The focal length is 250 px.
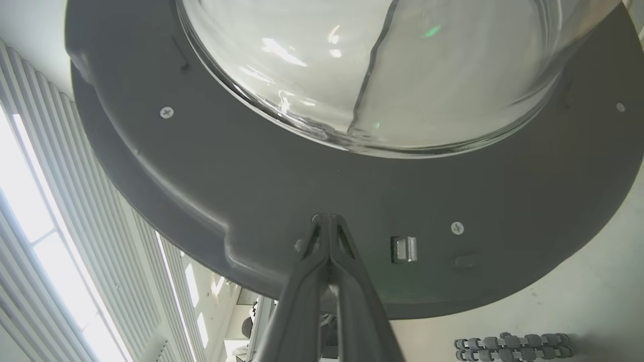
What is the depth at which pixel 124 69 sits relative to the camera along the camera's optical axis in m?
0.118

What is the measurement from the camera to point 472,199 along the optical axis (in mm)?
118

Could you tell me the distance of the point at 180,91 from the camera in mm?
117

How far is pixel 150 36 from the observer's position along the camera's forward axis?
123 mm

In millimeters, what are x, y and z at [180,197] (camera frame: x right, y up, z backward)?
(-62, -8, -111)

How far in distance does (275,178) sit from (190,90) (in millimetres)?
60

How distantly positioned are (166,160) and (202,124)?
2.2 cm

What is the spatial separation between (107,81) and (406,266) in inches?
6.37

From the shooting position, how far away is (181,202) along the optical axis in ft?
0.363

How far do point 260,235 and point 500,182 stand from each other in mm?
119

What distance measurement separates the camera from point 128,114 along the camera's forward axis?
0.372ft

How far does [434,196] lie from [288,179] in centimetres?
6.8

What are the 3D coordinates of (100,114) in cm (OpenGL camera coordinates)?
(-10.4, 3.1, -11.5)

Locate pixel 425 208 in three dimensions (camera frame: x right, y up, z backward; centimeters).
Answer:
(4.8, -1.3, -11.3)

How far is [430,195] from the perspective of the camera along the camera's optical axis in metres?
0.116

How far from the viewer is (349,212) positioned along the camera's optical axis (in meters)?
0.107

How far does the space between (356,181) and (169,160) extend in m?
0.085

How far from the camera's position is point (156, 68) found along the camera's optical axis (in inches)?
4.70
